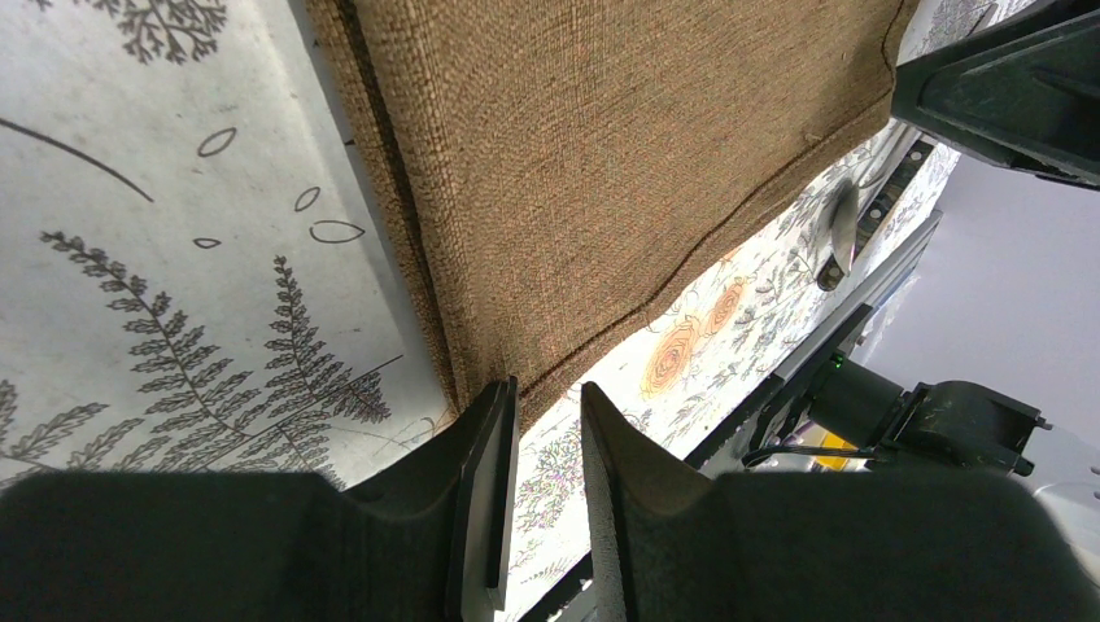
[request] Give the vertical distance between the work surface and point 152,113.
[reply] about 0 millimeters
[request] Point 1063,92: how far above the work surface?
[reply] about 68 millimeters
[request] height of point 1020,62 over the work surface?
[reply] about 53 millimeters
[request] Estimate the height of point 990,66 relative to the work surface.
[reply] about 46 millimeters
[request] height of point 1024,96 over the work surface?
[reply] about 59 millimeters
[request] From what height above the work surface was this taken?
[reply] about 84 millimeters
